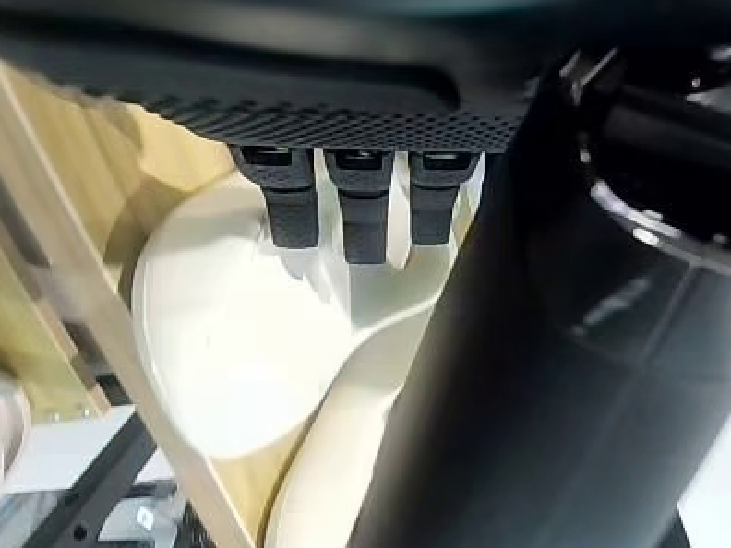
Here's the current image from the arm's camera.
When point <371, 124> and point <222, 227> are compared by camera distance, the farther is point <222, 227>.
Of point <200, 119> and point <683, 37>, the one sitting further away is point <200, 119>.
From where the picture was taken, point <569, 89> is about six centimetres away.
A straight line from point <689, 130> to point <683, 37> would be one centimetre long.
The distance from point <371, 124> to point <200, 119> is two centimetres.
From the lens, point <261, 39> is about five centimetres away.
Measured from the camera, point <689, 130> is five centimetres away.
